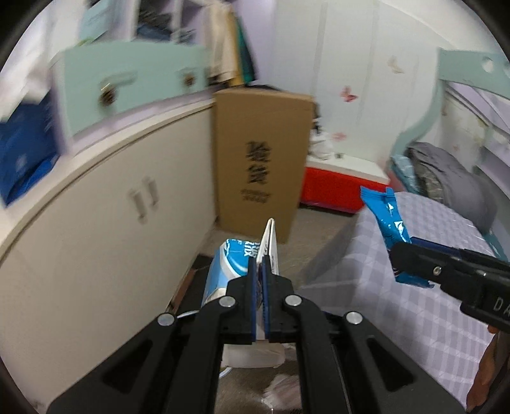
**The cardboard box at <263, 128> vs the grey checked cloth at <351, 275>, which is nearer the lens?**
the grey checked cloth

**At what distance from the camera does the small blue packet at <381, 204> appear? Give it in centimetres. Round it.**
approx. 14 cm

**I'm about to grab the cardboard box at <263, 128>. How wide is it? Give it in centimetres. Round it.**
approx. 44 cm

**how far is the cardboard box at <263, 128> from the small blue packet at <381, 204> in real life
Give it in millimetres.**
approx. 749 mm

